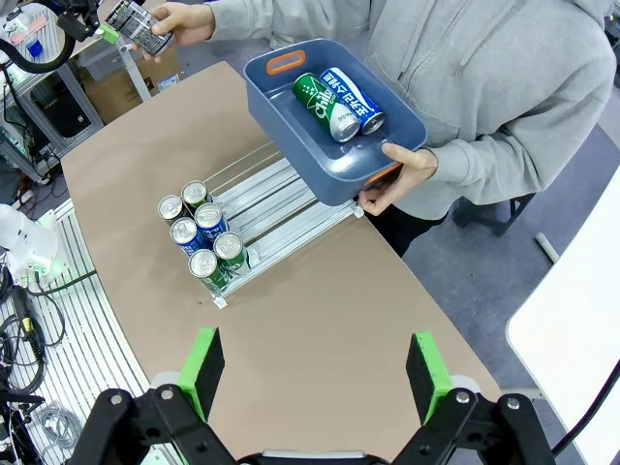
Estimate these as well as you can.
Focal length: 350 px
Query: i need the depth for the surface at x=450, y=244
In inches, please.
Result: 69 in
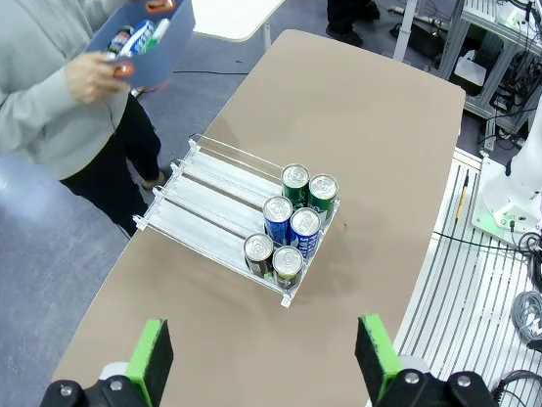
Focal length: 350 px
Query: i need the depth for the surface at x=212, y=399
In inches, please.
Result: 23 in
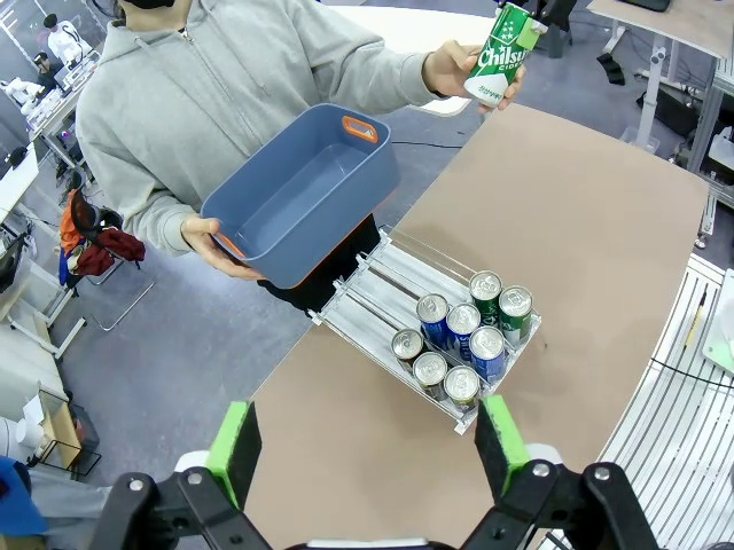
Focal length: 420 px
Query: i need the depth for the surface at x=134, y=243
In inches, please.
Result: 88 in
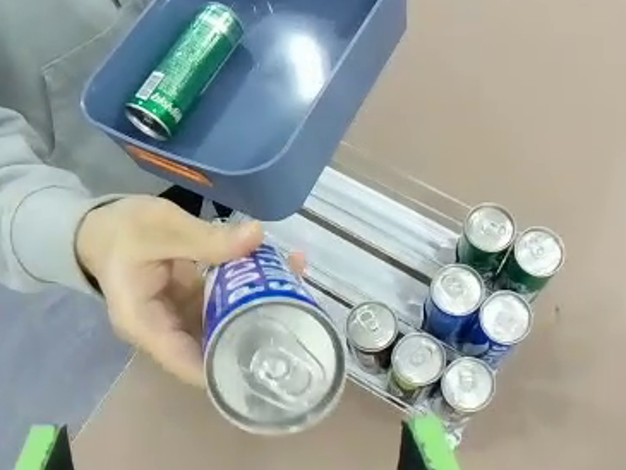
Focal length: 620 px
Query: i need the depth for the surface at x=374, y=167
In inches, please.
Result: 31 in
